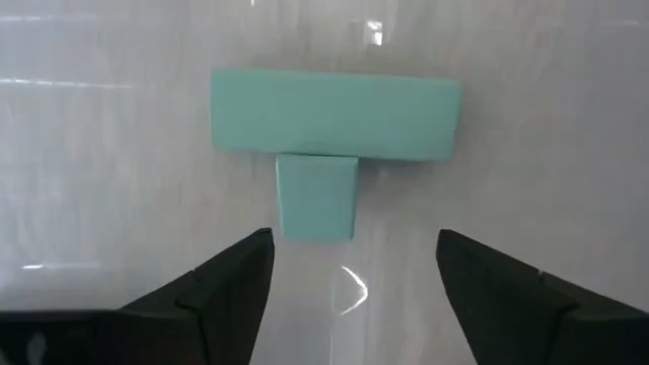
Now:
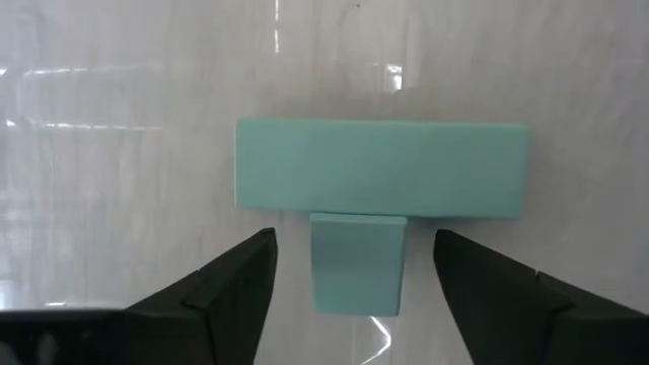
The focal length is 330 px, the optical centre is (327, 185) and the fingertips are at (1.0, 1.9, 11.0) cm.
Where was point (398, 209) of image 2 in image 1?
[352, 151]
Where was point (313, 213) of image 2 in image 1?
[281, 155]
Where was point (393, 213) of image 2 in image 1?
[348, 154]
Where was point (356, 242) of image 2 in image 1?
[317, 178]
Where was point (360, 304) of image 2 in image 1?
[322, 230]
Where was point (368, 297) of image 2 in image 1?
[328, 224]
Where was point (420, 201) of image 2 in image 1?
[370, 144]
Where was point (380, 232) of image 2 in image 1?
[337, 171]
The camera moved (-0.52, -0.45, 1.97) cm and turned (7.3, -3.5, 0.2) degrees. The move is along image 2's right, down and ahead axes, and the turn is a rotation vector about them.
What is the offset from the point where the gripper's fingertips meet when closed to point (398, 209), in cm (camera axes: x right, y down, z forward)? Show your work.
Match in image 1: (352, 151)
Lens distortion: small
Without the rotation = (352, 151) rotated by (-7.3, 3.5, -0.2) degrees = (372, 193)
Disparity in x = 372 - 398 = -26 px
Pixels from centre = 372 - 327 = 45 px
Depth = (focal length · move right - pixels from centre · move ahead) / disparity = (330 · (-0.52) - 45 · 1.97) / (-26) = (-171.6 - 88.65) / (-26) = -260.25 / (-26) = 10.0 cm
Right of the camera = (x - centre x) · depth / focal length = (398 - 327) · 10.0 / 330 = 2.2 cm
Down from the camera = (y - centre y) · depth / focal length = (209 - 185) · 10.0 / 330 = 0.7 cm
Offset = (right, down, depth) - fingertips = (2.2, 0.7, 10.0) - (1.0, 1.9, 11.0) = (1.2, -1.2, -1.0) cm
Would closing now pinch that exact spot? maybe
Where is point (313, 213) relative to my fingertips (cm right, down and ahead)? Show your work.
Match in image 1: (281, 155)
Lens distortion: small
Without the rotation = (281, 155) rotated by (-7.3, 3.5, -0.2) degrees = (302, 197)
Disparity in y = 197 - 213 = -16 px
Pixels from centre = 197 - 185 = 12 px
Depth = (focal length · move down - pixels from centre · move ahead) / disparity = (330 · (-0.45) - 12 · 1.97) / (-16) = (-148.5 - 23.64) / (-16) = -172.14 / (-16) = 10.8 cm
Right of the camera = (x - centre x) · depth / focal length = (313 - 327) · 10.8 / 330 = -0.5 cm
Down from the camera = (y - centre y) · depth / focal length = (213 - 185) · 10.8 / 330 = 0.9 cm
Offset = (right, down, depth) - fingertips = (-0.5, 0.9, 10.8) - (1.0, 1.9, 11.0) = (-1.5, -1.0, -0.2) cm
Would closing now pinch that exact spot? yes
